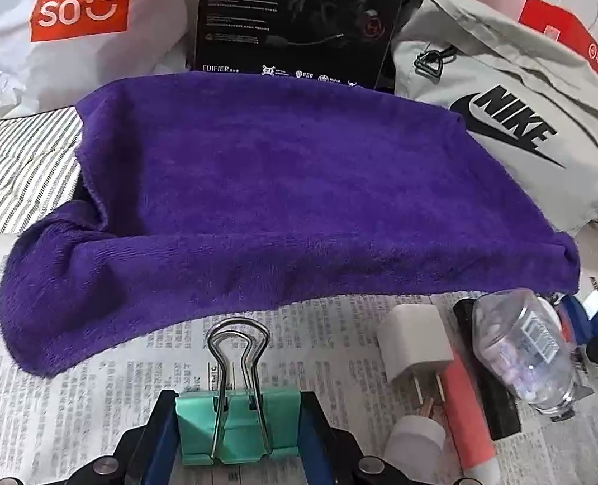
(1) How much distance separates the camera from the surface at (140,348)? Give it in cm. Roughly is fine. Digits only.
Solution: 12
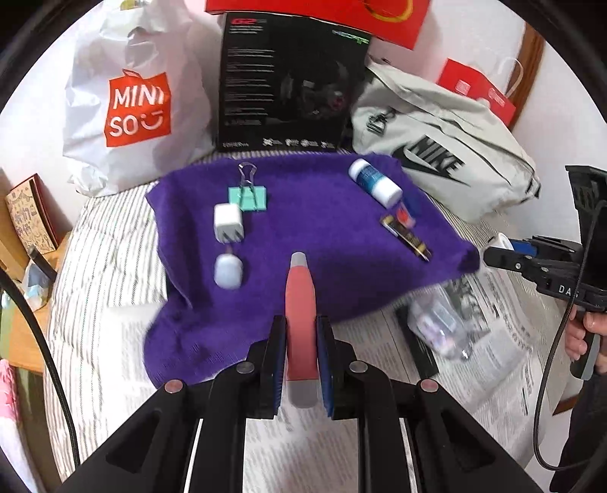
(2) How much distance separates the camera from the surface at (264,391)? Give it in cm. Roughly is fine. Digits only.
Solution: 7
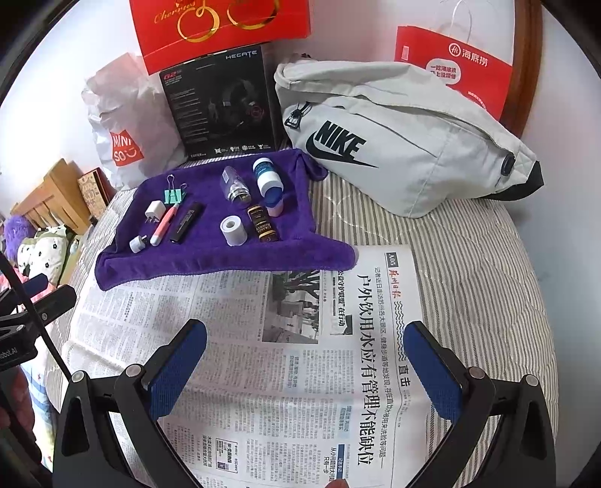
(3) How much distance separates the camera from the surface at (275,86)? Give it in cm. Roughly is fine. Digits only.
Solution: 34
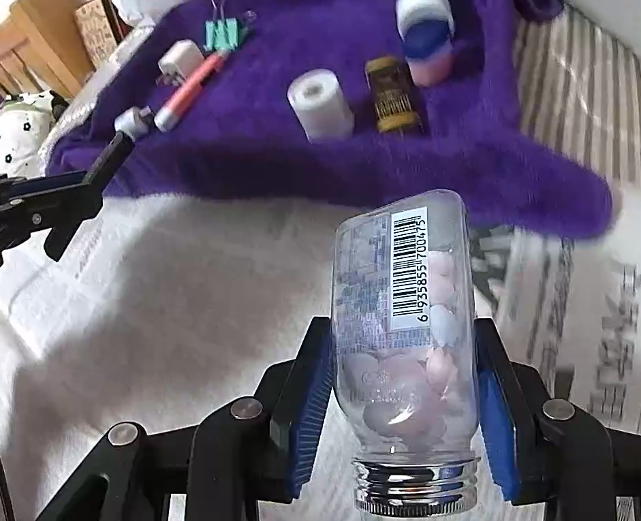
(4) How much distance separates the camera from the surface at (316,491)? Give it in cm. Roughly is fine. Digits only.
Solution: 15
